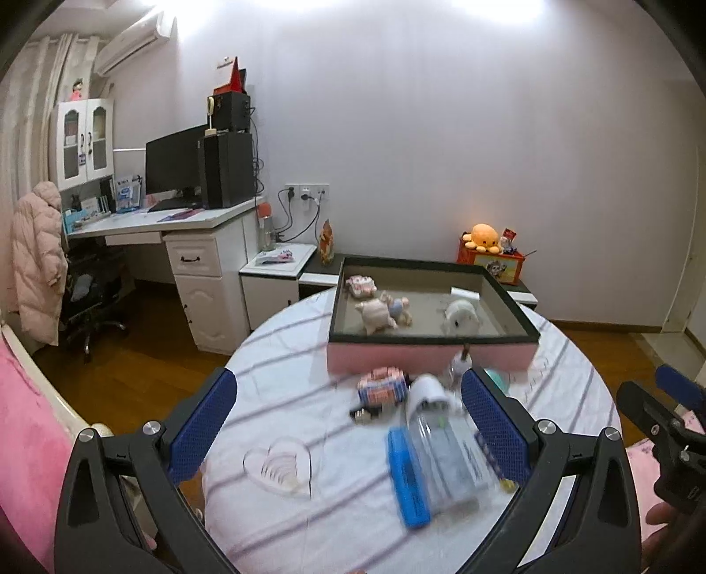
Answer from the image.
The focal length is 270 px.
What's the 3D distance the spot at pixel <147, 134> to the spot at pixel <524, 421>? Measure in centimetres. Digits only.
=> 222.3
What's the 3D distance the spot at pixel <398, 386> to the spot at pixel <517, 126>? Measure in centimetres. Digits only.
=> 151.3
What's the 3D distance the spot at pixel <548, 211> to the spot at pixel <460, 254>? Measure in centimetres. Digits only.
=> 64.3
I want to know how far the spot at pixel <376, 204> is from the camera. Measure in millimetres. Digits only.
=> 1375
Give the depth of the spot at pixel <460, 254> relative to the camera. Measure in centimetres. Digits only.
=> 136.7
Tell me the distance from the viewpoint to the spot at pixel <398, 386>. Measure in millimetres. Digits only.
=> 258
